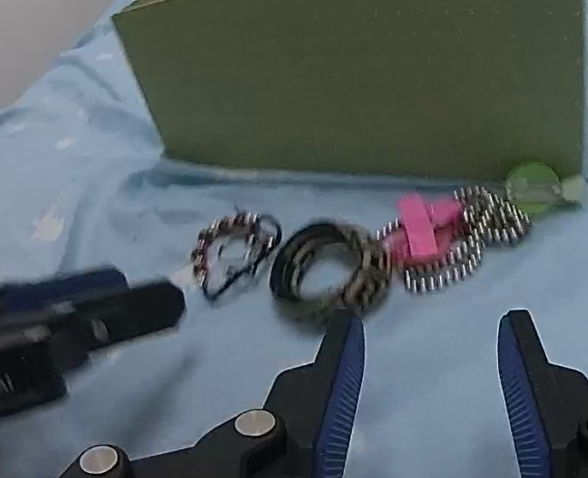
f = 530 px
far object the surface at (472, 210) vs the surface at (58, 167) = surface at (58, 167)
nearer to lens (the surface at (210, 8) / the surface at (94, 345)) = surface at (94, 345)
the surface at (210, 8) to the surface at (395, 457) straight line (centimetres) = 20.9
camera proximity the surface at (370, 10) vs the surface at (535, 424) = surface at (535, 424)
